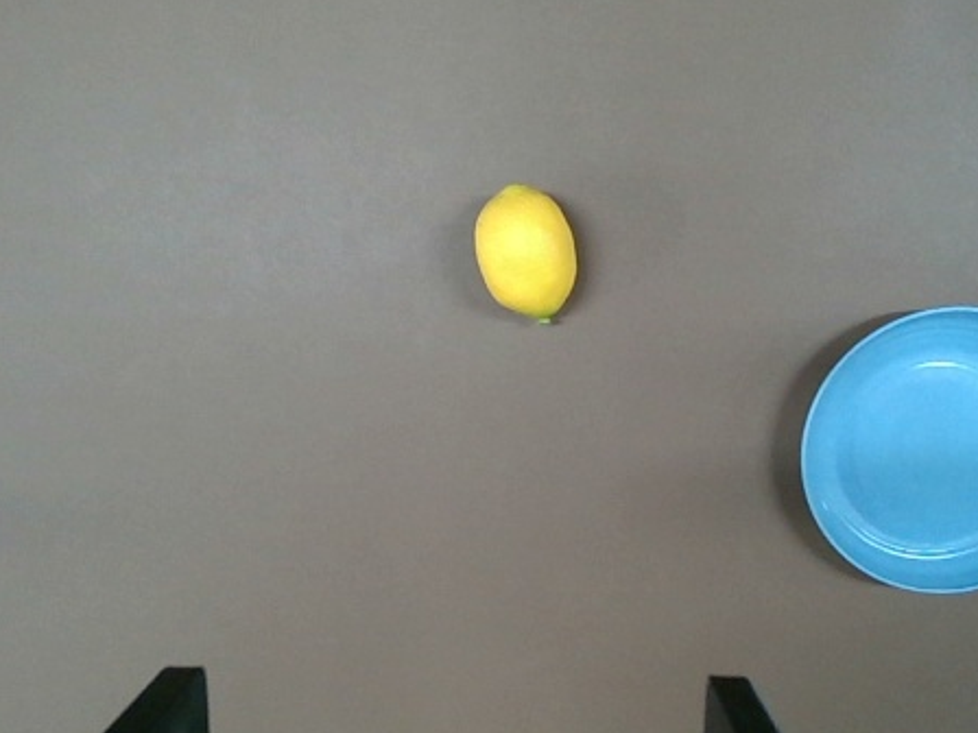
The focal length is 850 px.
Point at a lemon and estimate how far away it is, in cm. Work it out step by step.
Location: (527, 247)
Endpoints: (525, 184), (525, 315)
Span in the image = 315 - 184 = 131 px
Physical span ~ 8.3 cm
Depth = focal length * physical span / span in the image = 850 * 8.3 / 131 = 53.9 cm
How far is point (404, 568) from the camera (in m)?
0.625
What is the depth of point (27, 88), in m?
0.591
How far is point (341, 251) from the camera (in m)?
0.594
